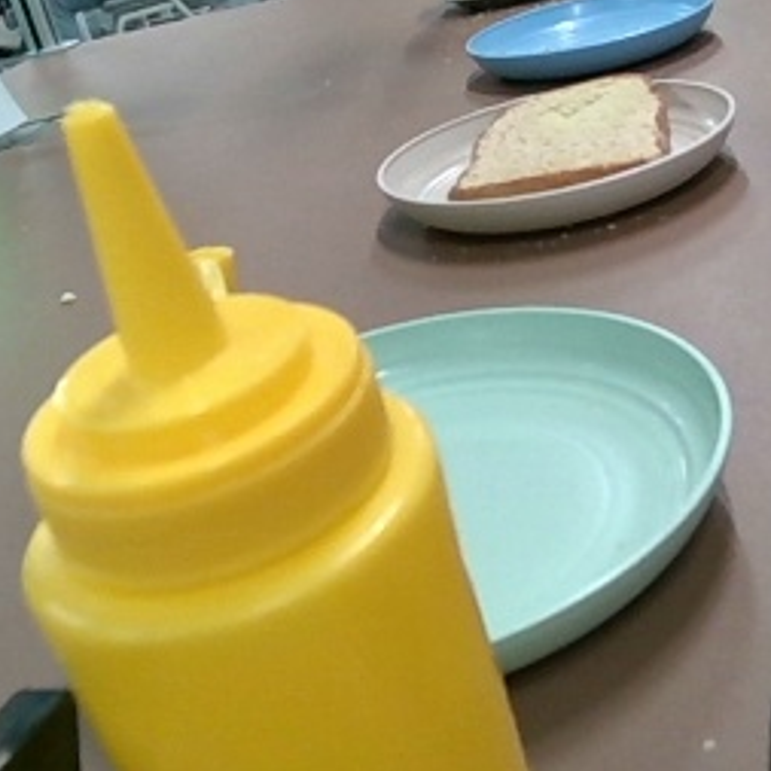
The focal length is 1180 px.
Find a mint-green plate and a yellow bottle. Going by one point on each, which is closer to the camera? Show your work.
Mint-green plate: pixel (577, 419), depth ~ 39.4 cm
Yellow bottle: pixel (245, 577), depth ~ 11.4 cm
Depths: 11.4 < 39.4
Closer: yellow bottle
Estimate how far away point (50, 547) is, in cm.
12.2
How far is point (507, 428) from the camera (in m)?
0.400
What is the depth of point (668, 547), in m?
0.290
